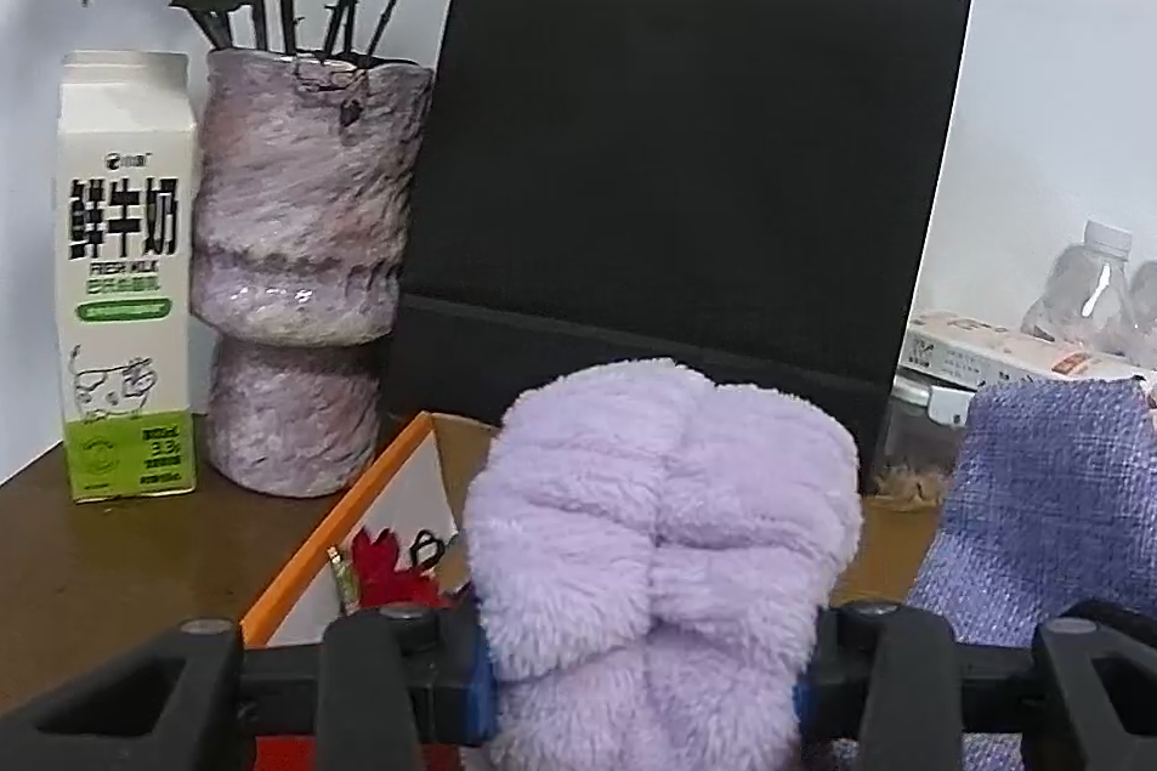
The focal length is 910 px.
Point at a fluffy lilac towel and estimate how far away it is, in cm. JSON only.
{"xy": [662, 526], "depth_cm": 11.4}
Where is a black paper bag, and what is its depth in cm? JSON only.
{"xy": [682, 148], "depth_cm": 42.3}
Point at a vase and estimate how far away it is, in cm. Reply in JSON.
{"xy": [305, 142], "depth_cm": 40.6}
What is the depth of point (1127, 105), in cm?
51.3
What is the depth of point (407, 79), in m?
0.431
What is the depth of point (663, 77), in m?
0.415
